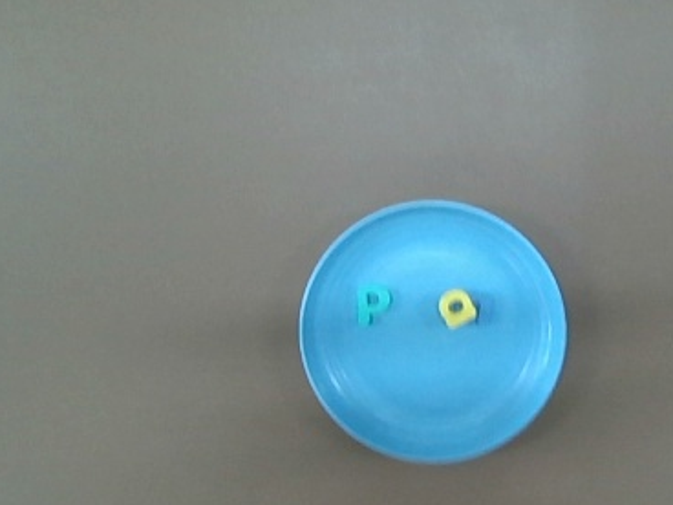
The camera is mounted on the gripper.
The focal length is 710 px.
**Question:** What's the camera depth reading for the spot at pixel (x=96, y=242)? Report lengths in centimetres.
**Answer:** 57.3

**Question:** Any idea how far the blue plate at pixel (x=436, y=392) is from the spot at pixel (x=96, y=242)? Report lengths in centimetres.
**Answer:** 28.7

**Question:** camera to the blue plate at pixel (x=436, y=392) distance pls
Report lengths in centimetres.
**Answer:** 53.7

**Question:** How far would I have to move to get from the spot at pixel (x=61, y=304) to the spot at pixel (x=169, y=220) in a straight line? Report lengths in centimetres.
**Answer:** 11.2

